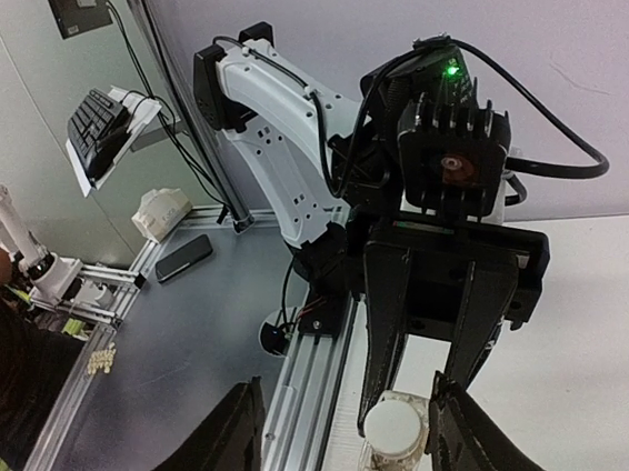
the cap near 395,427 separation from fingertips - 1.4cm.
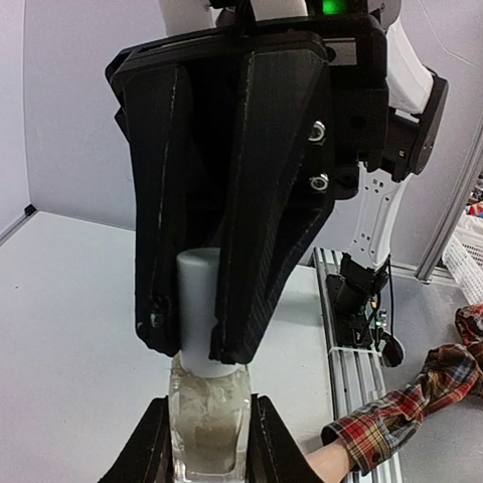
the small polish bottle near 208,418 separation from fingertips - 1.8cm.
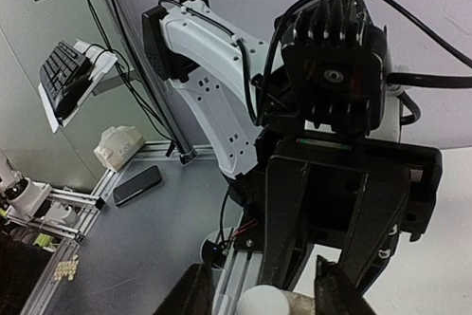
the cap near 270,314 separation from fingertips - 1.6cm.
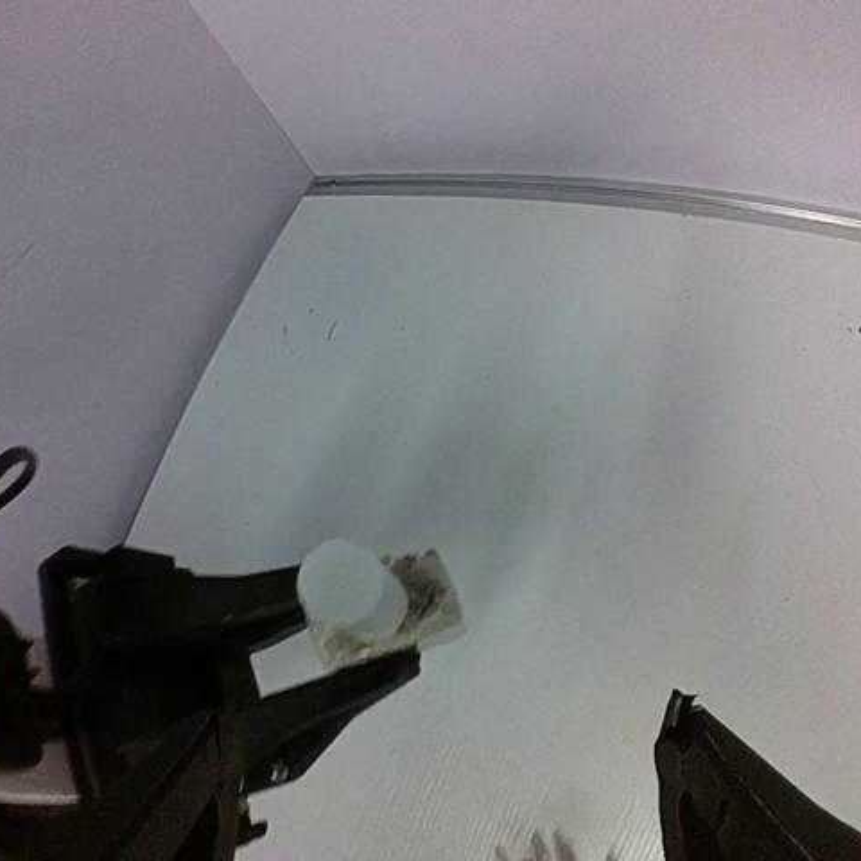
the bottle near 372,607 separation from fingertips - 5.4cm.
